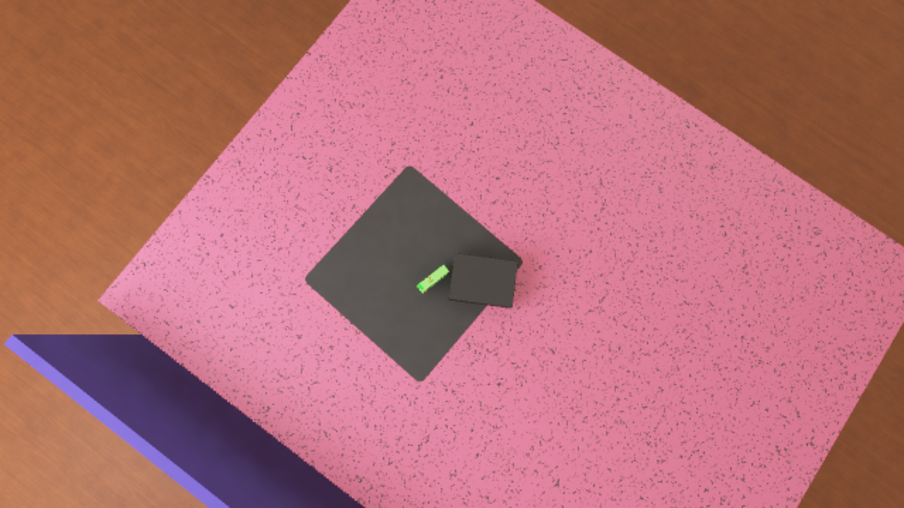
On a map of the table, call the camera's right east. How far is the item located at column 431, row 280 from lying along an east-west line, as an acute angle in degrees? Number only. 39
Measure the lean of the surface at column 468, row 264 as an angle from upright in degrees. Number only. 90
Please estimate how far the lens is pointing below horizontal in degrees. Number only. 81
